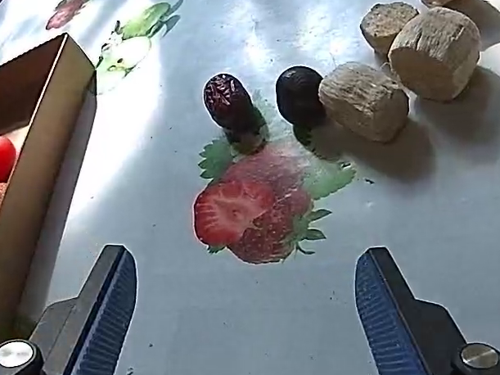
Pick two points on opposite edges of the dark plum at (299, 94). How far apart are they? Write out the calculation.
Real span ≈ 2.7 cm
Edges: (296, 66), (303, 126)
Span in pixels = sqrt((303 - 296)^2 + (126 - 66)^2) = 60 px
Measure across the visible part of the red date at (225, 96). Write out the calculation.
Real span ≈ 3.1 cm
Edges: (215, 76), (243, 132)
Span in pixels = sqrt((243 - 215)^2 + (132 - 76)^2) = 63 px
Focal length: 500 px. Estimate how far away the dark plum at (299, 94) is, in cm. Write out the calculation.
Depth = focal length * real span / span in pixels = 500 * 2.7 / 60 = 22.5 cm
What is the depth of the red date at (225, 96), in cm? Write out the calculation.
Depth = focal length * real span / span in pixels = 500 * 3.1 / 63 = 24.6 cm
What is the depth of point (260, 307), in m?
0.181
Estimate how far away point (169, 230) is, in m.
0.229
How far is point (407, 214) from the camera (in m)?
0.176
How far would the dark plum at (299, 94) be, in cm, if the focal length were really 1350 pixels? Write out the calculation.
Depth = focal length * real span / span in pixels = 1350 * 2.7 / 60 = 60.8 cm
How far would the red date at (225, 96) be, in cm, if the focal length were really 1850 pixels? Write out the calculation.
Depth = focal length * real span / span in pixels = 1850 * 3.1 / 63 = 91.0 cm
